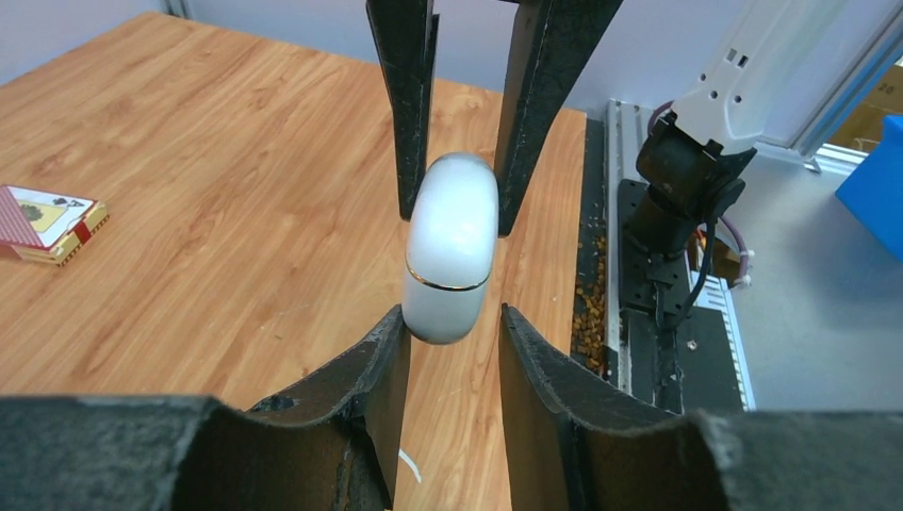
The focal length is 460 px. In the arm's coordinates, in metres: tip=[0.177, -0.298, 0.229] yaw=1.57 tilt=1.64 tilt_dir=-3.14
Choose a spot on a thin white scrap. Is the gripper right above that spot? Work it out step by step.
Thin white scrap: pixel (409, 463)
Where the gripper would land: (455, 313)
Error right in the image ~ -0.012 m
Error up in the image ~ 0.027 m (measured parallel to the ground, though from here the point appears below the landing spot)
Image right, in the arm's axes = (cos(yaw), sin(yaw)) = (cos(1.57), sin(1.57)) = (0.001, 1.000)
Image up, in the arm's axes = (-sin(yaw), cos(yaw)) = (-1.000, 0.001)
Move = error right * image right + error up * image up = -0.012 * (0.001, 1.000) + 0.027 * (-1.000, 0.001) = (-0.027, -0.012) m
Goal = tip + move = (0.177, -0.298) + (-0.027, -0.012) = (0.150, -0.310) m
Length of the move = sqrt((-0.027)**2 + (-0.012)**2) = 0.030 m
Lined up (within 0.02 m)? 0.030 >= 0.02, so no
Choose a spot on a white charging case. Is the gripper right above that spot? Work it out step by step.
White charging case: pixel (453, 234)
Where the gripper would land: (455, 313)
Error right in the image ~ -0.005 m
Error up in the image ~ -0.012 m (measured parallel to the ground, though from here the point appears above the landing spot)
Image right, in the arm's axes = (cos(yaw), sin(yaw)) = (cos(1.57), sin(1.57)) = (0.001, 1.000)
Image up, in the arm's axes = (-sin(yaw), cos(yaw)) = (-1.000, 0.001)
Move = error right * image right + error up * image up = -0.005 * (0.001, 1.000) + (-0.012) * (-1.000, 0.001) = (0.012, -0.005) m
Goal = tip + move = (0.177, -0.298) + (0.012, -0.005) = (0.189, -0.303) m
Length of the move = sqrt(0.012**2 + (-0.005)**2) = 0.013 m
Lined up (within 0.02 m)? 0.013 < 0.02, so yes
